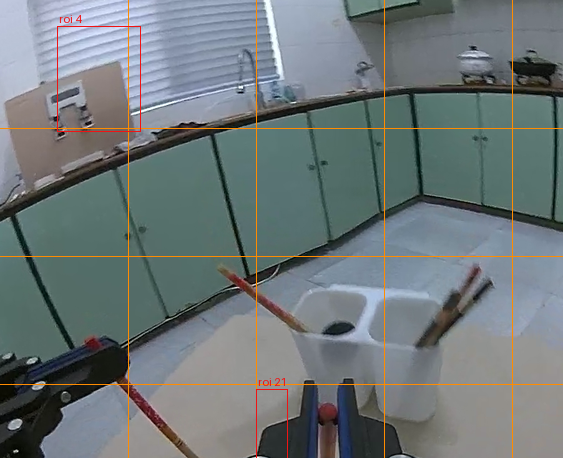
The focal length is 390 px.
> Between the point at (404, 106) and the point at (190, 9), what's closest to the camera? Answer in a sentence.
The point at (190, 9) is the nearer one.
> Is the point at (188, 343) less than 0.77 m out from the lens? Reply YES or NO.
NO.
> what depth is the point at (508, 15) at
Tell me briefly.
Looks like 1.94 m.
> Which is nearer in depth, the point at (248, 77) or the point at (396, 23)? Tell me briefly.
Looks like the point at (248, 77).
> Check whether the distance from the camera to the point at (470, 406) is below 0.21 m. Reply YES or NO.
NO.
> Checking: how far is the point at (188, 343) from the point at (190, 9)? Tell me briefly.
1.80 m or so.
